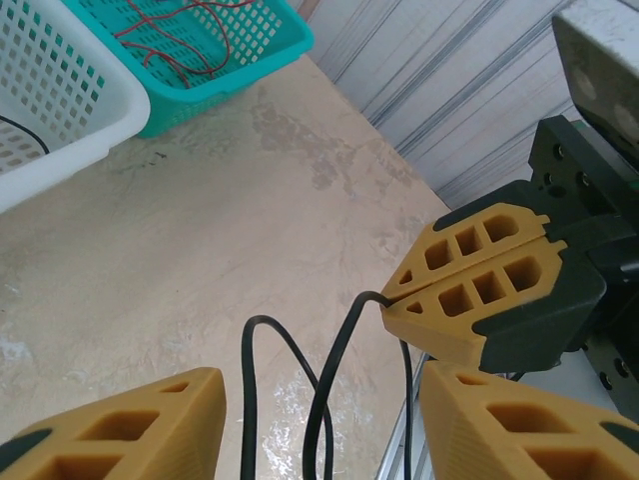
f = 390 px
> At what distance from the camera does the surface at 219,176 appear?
0.432 m
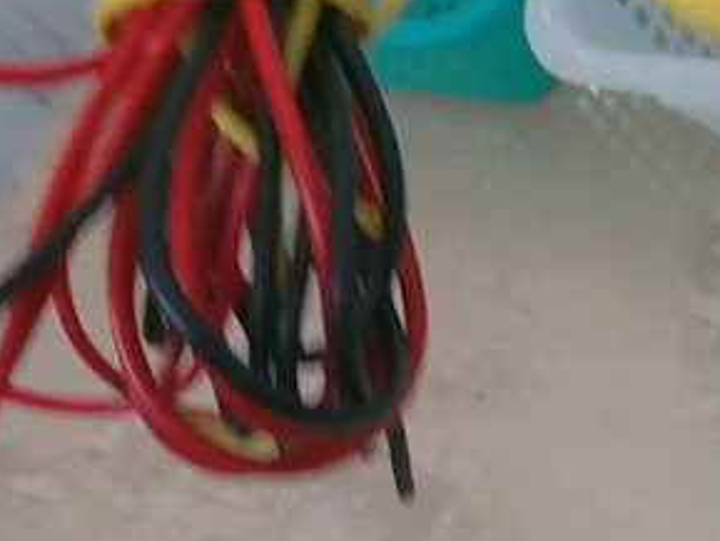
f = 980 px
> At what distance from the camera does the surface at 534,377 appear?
0.420 m
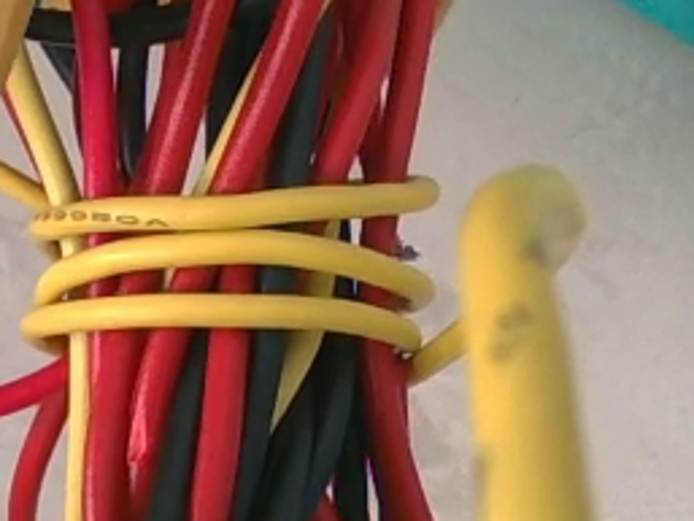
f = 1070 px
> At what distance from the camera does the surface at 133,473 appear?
0.084 m
